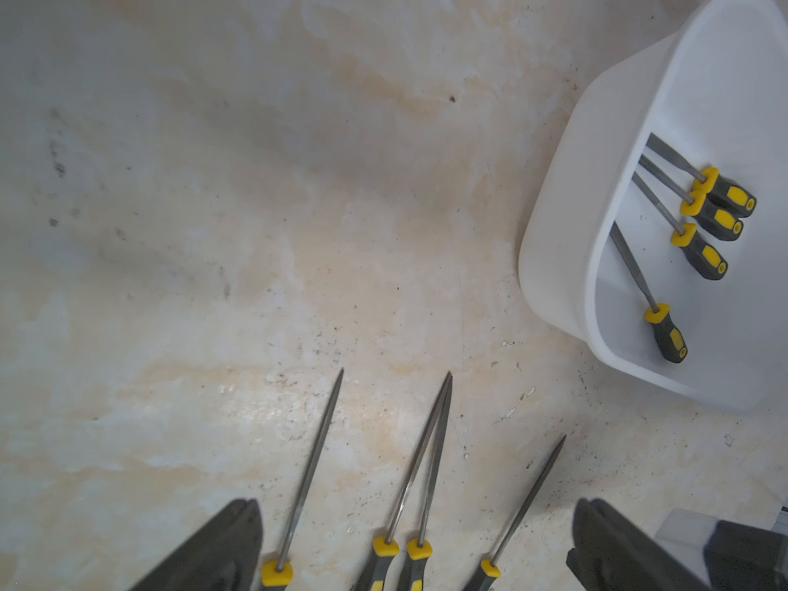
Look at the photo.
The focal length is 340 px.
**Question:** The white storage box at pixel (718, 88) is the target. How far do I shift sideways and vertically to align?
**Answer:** right by 17.6 cm, up by 10.8 cm

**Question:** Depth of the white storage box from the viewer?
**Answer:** 18.8 cm

